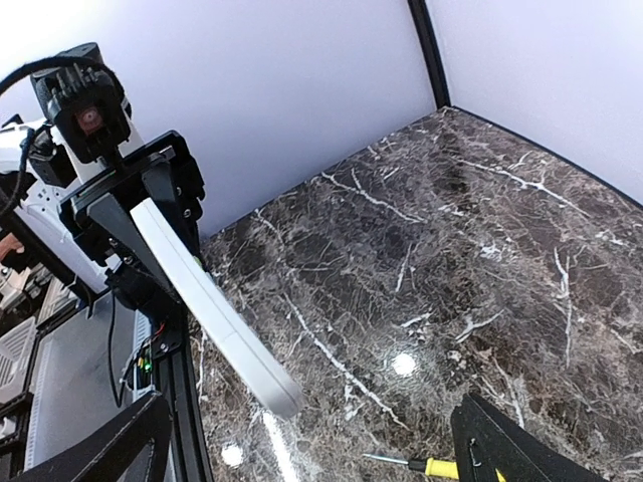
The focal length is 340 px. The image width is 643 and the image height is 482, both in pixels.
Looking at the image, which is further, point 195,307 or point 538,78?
point 538,78

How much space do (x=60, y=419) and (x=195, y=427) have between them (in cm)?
37.0

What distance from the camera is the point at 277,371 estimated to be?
0.125 meters

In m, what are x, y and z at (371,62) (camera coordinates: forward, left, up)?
(0.682, -0.130, 0.395)

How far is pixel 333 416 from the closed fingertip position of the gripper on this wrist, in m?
0.307

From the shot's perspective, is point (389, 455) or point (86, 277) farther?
point (86, 277)

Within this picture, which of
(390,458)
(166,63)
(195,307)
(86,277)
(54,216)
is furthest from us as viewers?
(86,277)

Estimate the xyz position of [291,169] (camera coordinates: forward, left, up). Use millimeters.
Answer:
(757, 45, 163)

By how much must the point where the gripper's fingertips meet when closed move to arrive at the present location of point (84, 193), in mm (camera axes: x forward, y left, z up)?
(94, 147, 83)

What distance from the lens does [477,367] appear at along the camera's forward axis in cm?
33.3

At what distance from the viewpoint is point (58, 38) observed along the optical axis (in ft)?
1.414

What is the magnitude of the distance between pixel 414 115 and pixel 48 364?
3.635 ft

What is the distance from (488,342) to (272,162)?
0.560 meters

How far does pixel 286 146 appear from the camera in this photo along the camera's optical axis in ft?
2.373

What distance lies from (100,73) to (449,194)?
520 millimetres

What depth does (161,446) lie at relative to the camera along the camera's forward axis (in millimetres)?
84

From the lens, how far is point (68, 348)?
0.652 m

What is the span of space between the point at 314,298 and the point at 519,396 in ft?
1.007

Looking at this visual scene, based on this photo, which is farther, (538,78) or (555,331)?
(538,78)

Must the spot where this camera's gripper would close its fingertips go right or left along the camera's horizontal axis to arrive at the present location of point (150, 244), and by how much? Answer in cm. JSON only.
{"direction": "left", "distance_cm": 8.2}

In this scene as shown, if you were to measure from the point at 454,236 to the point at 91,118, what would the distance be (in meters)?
0.462

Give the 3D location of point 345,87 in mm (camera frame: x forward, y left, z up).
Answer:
(696, -72, 335)

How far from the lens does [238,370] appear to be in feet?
0.414

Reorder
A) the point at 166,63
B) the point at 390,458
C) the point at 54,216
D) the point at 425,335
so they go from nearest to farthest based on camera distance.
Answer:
1. the point at 390,458
2. the point at 425,335
3. the point at 54,216
4. the point at 166,63

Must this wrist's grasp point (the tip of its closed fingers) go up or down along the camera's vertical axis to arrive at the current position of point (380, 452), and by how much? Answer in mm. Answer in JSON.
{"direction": "down", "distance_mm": 169}

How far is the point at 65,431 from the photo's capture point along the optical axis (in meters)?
0.475

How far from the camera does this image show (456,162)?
58.4cm
